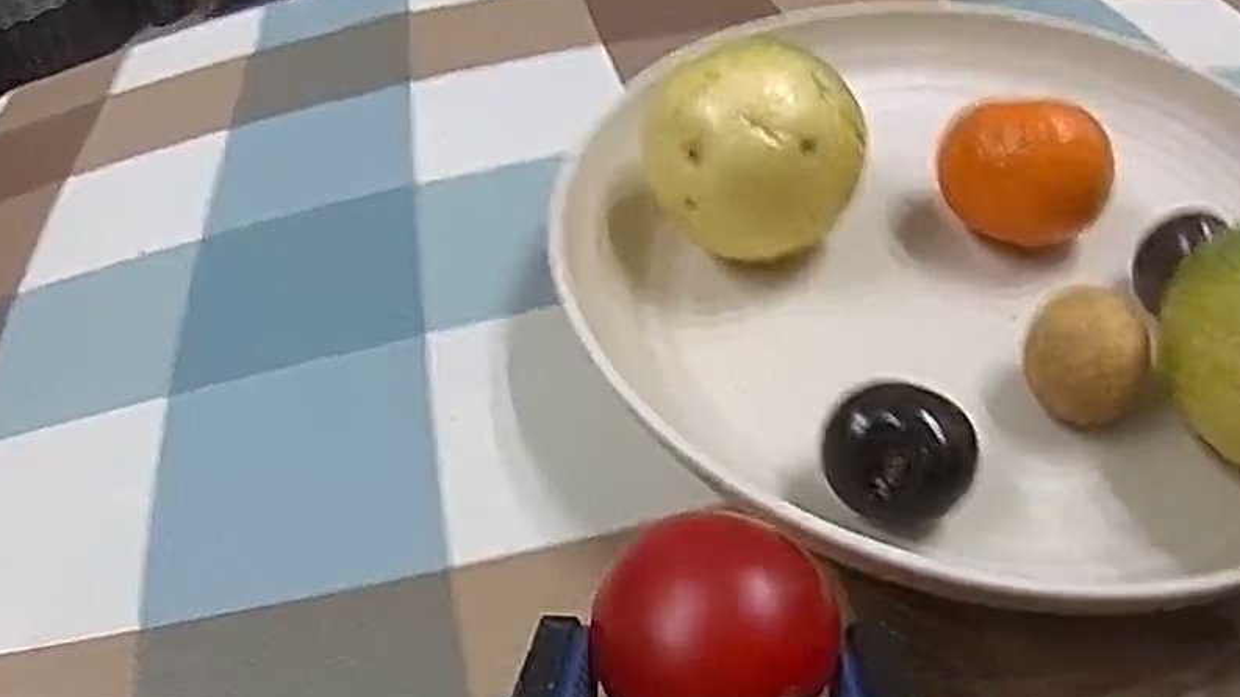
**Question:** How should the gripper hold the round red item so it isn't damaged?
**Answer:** Gently, without squeezing hard

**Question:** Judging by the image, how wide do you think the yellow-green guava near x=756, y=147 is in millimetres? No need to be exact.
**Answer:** 56

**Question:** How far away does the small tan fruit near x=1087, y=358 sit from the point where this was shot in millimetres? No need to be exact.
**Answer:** 199

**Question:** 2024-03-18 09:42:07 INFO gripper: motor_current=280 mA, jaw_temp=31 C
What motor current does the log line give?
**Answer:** 280 mA

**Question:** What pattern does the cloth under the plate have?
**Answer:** Checks in blue, brown and white

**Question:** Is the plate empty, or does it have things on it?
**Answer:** The plate has several round items on it.

